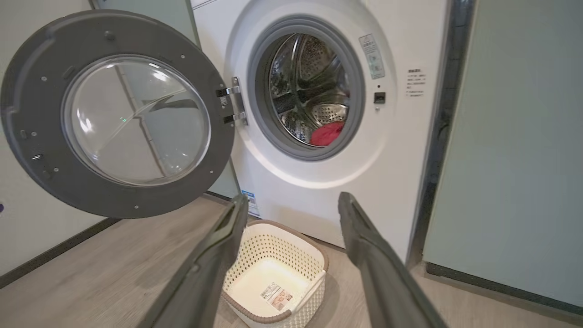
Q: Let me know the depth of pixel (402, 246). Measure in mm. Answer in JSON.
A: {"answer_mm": 568}
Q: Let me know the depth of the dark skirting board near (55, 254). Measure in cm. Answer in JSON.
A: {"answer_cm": 86.8}
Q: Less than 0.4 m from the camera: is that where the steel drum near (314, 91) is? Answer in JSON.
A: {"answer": false}
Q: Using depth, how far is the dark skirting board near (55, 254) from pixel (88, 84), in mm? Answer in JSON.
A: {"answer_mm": 914}
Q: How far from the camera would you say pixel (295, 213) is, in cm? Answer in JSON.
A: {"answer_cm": 74.8}
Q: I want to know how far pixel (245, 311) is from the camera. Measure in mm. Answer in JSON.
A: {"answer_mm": 425}
